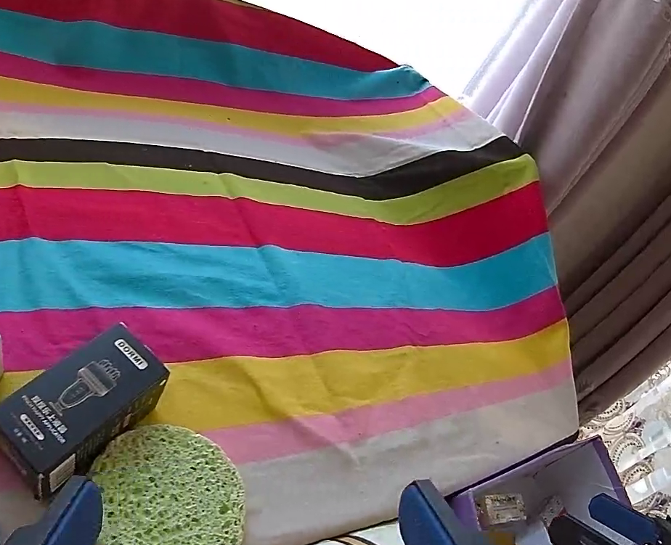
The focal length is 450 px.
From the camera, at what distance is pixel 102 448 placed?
0.575ft

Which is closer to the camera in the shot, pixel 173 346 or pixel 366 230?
pixel 173 346

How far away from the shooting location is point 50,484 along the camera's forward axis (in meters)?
0.146

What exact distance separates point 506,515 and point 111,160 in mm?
535

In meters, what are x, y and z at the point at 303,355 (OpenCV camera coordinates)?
(-0.022, 0.058, 0.306)

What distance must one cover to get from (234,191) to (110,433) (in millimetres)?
283

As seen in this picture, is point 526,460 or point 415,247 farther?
point 415,247

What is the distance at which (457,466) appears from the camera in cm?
30.8

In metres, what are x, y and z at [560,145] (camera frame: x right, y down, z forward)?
(0.317, -0.188, 0.554)

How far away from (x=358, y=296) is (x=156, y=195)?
0.193m

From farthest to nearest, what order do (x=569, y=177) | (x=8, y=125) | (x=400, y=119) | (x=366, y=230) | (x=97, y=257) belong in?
1. (x=400, y=119)
2. (x=569, y=177)
3. (x=366, y=230)
4. (x=8, y=125)
5. (x=97, y=257)

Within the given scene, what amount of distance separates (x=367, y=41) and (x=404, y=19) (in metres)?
0.076

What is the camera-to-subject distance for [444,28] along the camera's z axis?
70.6cm

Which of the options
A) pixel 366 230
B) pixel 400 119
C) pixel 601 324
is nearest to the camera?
pixel 366 230

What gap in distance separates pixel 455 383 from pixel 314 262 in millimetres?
163

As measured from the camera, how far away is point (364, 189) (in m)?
0.566

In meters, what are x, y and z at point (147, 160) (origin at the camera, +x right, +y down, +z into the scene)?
(-0.171, -0.112, 0.389)

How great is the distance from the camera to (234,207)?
39.5cm

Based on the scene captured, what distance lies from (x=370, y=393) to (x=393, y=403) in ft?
0.067

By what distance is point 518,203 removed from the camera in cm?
54.7

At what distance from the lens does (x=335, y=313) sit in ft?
1.168

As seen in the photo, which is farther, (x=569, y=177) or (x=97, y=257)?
(x=569, y=177)

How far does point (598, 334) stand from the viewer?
979 millimetres
